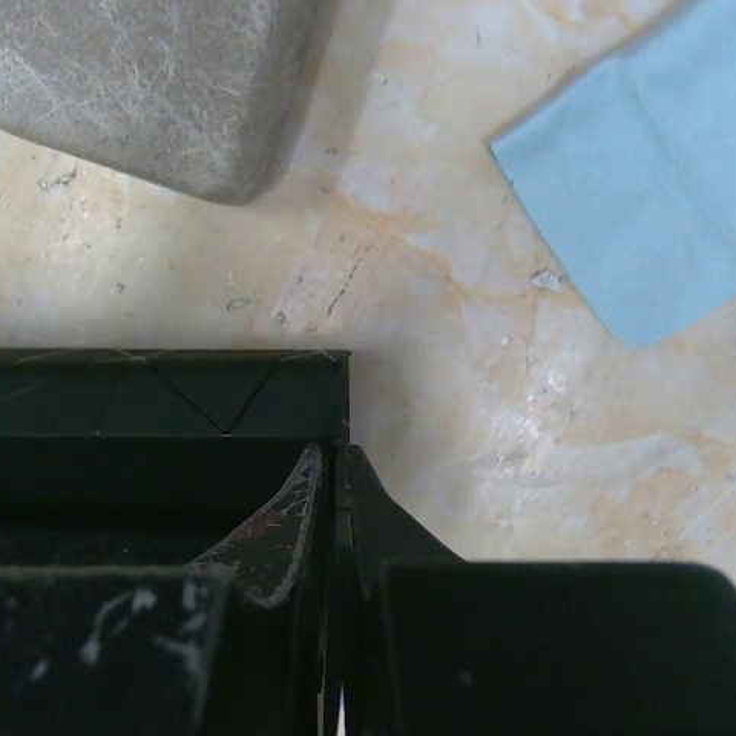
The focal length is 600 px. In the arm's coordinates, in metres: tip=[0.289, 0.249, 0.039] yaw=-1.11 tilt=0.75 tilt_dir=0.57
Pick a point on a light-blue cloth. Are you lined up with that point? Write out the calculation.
Light-blue cloth: pixel (683, 167)
Where the gripper would land if it went straight down: (349, 431)
Offset right in the image ≈ 0.085 m
Offset up in the image ≈ 0.073 m
Image right, in the arm's axes = (cos(yaw), sin(yaw)) = (cos(-1.11), sin(-1.11)) = (0.445, -0.896)
Image up, in the arm's axes = (-sin(yaw), cos(yaw)) = (0.896, 0.445)
Move = offset right × image right + offset up × image up = 0.085 × (0.445, -0.896) + 0.073 × (0.896, 0.445) = (0.103, -0.044) m
New position = tip + move = (0.289, 0.249) + (0.103, -0.044) = (0.392, 0.205) m
Distance to move = √(0.103² + (-0.044)²) = 0.112 m
Lined up (within 0.02 m)? 0.112 ≥ 0.02, so no
